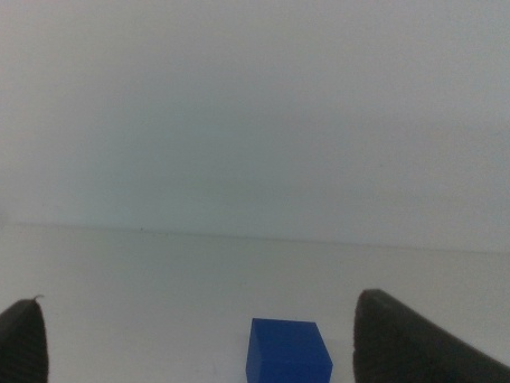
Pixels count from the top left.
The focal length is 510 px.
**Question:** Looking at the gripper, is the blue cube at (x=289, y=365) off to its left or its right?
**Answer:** right

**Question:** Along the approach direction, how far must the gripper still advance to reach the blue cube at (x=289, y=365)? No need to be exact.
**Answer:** 19 cm

